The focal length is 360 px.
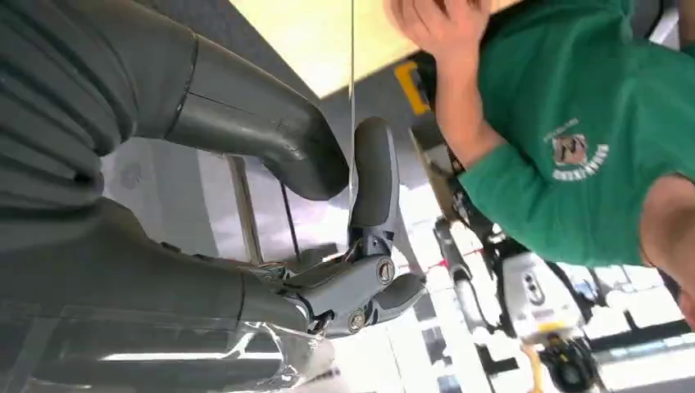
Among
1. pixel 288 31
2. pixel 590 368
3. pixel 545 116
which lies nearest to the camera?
pixel 288 31

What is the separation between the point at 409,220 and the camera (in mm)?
3488

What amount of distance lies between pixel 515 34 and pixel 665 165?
0.364m

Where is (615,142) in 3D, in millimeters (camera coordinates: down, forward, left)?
(-92, 571, -433)

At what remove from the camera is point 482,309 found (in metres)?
1.610

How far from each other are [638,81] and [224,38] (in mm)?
1244

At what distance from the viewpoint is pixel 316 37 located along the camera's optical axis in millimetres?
468

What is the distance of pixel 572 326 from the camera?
132.9cm

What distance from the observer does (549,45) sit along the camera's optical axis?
0.663 meters

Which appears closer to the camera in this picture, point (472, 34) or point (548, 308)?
point (472, 34)

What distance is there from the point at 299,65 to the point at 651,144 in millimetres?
548

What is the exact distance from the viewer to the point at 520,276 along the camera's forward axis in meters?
1.457

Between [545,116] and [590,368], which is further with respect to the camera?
[590,368]

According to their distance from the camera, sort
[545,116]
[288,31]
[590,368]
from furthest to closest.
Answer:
1. [590,368]
2. [545,116]
3. [288,31]

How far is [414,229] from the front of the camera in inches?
136.26

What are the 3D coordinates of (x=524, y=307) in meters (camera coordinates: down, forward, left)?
(0.435, 1.411, -0.702)

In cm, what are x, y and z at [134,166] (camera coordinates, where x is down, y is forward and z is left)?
(-10.5, 113.6, 69.0)

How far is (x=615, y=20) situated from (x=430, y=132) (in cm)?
187.6

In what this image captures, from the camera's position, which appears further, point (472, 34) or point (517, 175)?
point (517, 175)

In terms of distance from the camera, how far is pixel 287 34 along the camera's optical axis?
44.9 centimetres

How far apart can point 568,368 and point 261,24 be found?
1.598m

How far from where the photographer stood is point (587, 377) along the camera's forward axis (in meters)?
1.332

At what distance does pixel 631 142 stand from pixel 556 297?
3.315ft
